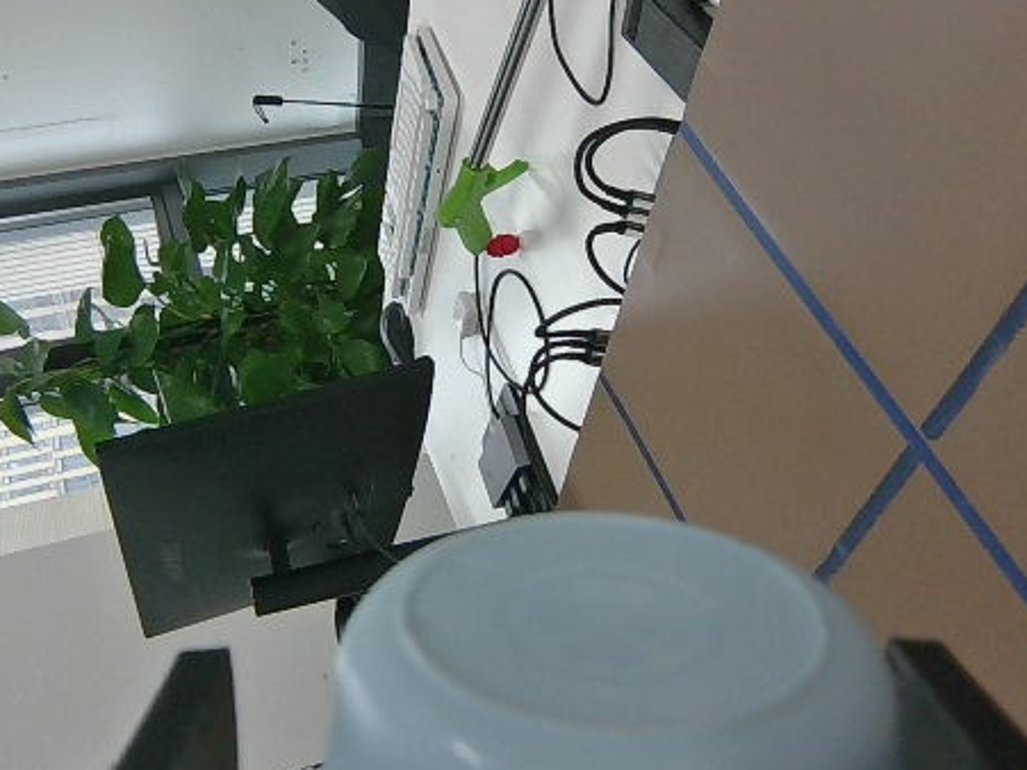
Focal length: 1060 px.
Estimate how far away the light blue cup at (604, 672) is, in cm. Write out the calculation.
Real size ≈ 5.8 cm
Endpoints: (338, 672), (889, 672)
Apparent size = 889 − 338 = 551 px
Distance = focal length × real size ÷ apparent size = 1060 × 5.8 ÷ 551 = 11.2 cm
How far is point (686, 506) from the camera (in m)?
0.720
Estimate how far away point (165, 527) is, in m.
1.046
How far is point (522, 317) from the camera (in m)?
1.149
